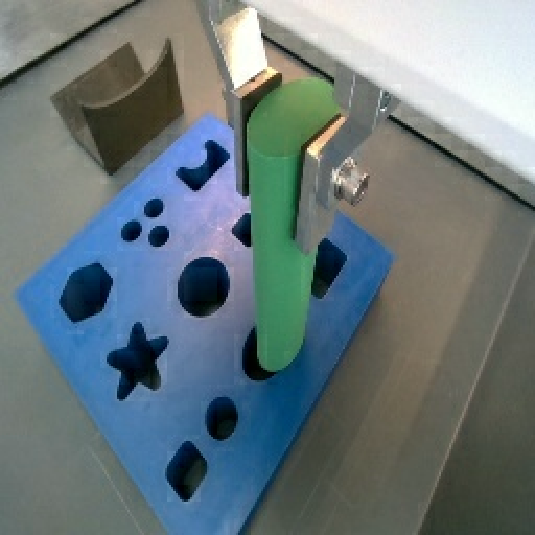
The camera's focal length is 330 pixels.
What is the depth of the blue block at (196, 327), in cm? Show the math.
Actual size ≈ 22.7 cm
Endpoints: (77, 236), (307, 412)
Size in pixels = √((307 − 77)² + (412 − 236)²) = 290 px
Depth = focal length × actual size ÷ size in pixels = 330 × 22.7 ÷ 290 = 25.8 cm
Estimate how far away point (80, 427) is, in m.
0.270
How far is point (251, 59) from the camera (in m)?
0.126
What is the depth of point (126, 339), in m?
0.249
